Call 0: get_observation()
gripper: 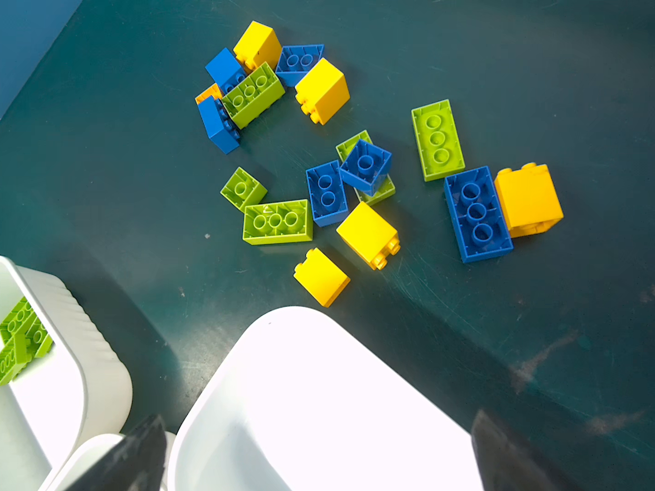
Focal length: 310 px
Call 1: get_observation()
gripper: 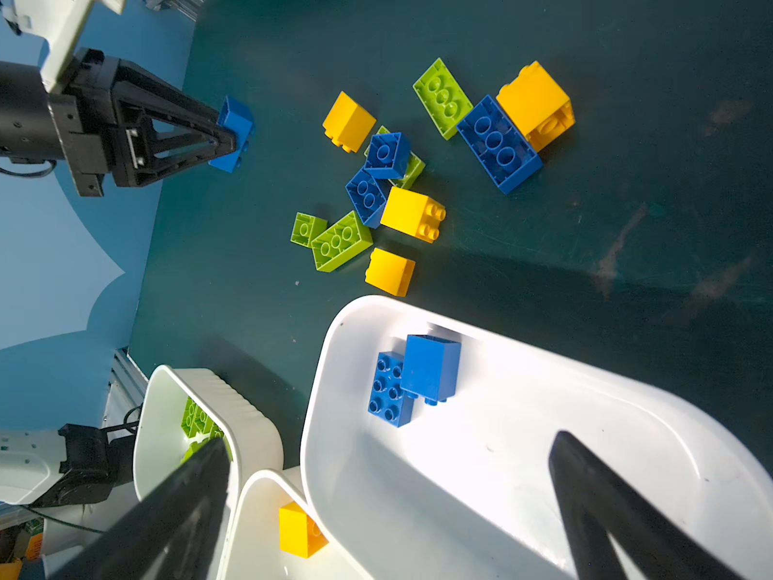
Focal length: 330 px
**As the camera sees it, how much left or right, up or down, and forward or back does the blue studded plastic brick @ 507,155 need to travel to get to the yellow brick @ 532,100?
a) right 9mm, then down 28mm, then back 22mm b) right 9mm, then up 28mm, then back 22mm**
b

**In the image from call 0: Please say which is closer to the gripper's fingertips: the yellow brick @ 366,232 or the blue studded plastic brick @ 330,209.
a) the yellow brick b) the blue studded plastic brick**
a

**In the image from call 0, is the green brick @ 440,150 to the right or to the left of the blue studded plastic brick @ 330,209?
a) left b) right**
b

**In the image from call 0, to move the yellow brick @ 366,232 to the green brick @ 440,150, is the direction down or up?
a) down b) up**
b

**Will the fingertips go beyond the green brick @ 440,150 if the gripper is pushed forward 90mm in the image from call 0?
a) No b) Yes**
a

